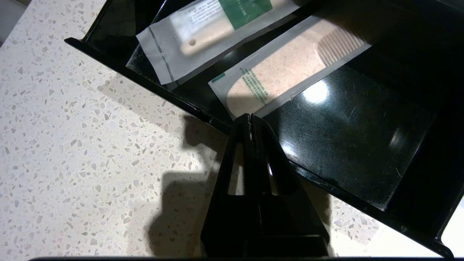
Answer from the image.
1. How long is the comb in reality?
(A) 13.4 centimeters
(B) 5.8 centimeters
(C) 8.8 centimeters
(C) 8.8 centimeters
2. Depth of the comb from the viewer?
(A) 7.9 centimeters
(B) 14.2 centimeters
(B) 14.2 centimeters
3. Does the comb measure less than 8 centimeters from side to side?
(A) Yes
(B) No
(A) Yes
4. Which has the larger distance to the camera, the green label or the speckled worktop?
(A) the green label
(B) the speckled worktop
(B) the speckled worktop
